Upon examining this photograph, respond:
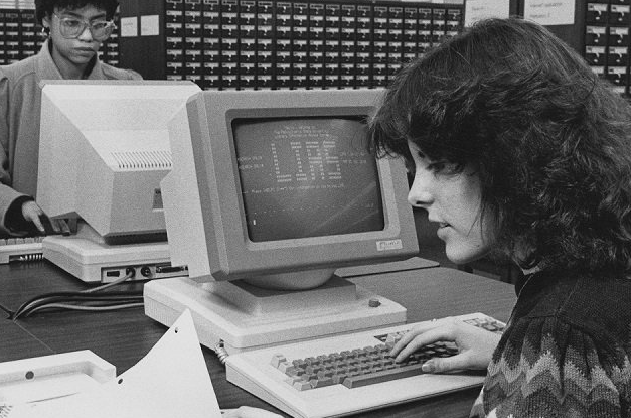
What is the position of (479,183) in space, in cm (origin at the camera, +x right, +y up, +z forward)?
(18, 3, 104)

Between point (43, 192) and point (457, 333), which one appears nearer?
point (457, 333)

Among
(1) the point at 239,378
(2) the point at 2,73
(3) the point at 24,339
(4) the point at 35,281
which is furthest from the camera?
(2) the point at 2,73

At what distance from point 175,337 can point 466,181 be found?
18.2 inches

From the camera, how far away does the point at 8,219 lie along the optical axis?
2.47 metres

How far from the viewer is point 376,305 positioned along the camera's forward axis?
5.42ft

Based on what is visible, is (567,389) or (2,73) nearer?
(567,389)

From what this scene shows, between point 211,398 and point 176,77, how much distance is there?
5.81 m

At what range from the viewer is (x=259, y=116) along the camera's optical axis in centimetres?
155

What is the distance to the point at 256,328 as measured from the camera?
4.81 ft

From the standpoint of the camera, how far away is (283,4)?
7.29m

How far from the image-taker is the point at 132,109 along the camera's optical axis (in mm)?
2161

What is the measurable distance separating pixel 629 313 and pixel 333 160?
78 cm

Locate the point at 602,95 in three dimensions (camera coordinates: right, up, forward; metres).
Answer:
(0.31, 0.12, 1.02)

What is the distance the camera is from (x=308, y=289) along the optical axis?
161cm

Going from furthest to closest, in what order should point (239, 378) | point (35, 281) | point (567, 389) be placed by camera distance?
point (35, 281)
point (239, 378)
point (567, 389)

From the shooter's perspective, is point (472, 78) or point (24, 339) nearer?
point (472, 78)

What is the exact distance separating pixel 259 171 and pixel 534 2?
11.0ft

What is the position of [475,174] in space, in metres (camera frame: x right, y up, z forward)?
(0.18, 0.04, 1.04)

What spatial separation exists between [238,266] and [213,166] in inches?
6.6

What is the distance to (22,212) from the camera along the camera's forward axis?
2.43m

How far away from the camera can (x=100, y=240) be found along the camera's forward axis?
2.12 m

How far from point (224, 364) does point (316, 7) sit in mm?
6353
